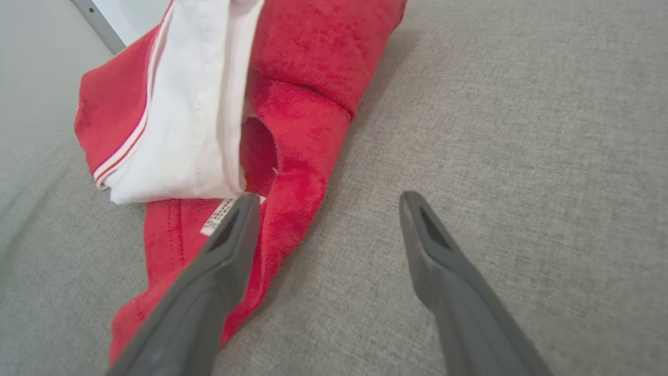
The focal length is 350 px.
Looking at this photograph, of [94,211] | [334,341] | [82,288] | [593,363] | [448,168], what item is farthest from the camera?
[94,211]

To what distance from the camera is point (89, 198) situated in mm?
206

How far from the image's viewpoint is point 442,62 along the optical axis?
0.547 ft

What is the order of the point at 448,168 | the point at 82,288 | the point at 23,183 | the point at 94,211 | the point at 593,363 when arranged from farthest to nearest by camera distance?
the point at 23,183 → the point at 94,211 → the point at 82,288 → the point at 448,168 → the point at 593,363

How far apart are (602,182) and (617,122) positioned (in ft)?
0.088

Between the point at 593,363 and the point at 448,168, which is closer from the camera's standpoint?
the point at 593,363

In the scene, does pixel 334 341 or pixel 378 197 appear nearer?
pixel 334 341

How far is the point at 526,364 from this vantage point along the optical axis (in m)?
0.060

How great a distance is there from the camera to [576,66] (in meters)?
0.136

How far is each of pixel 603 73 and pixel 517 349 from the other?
12.1 cm

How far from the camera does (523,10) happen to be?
171mm

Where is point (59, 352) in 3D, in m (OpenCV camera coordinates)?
(-0.118, 0.071, 0.149)

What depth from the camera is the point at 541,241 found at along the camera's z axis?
0.100m

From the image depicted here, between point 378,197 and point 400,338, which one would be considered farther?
point 378,197

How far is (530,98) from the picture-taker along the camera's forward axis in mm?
134

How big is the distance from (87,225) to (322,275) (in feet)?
0.486

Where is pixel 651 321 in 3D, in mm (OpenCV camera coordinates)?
(76, 32, 79)

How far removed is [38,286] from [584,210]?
0.246 meters

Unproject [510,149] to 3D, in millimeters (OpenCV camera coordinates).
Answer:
(62, -14, 123)

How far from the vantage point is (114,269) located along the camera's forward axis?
16.4 cm

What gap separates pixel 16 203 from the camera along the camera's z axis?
0.799ft

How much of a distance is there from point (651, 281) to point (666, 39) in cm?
10.8

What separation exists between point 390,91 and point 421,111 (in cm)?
2.4
